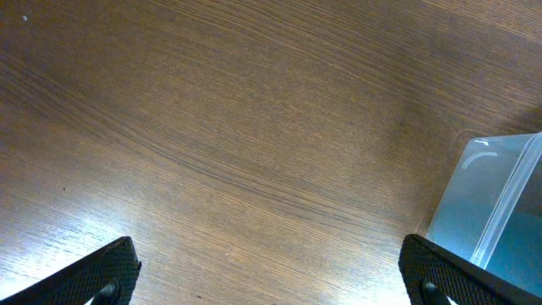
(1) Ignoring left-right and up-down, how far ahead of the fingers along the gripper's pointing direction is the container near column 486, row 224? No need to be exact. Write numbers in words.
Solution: ninety-three millimetres
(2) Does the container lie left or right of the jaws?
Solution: right
